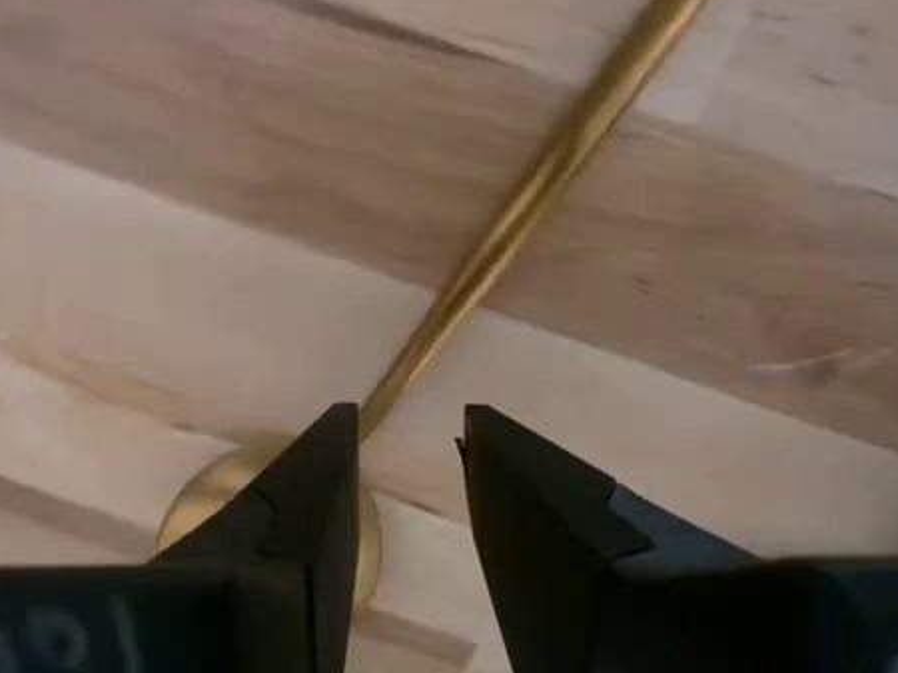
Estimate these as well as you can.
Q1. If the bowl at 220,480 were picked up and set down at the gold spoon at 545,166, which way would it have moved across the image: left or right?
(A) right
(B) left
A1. (A) right

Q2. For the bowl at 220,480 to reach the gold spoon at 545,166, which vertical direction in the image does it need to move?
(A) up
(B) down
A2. (A) up

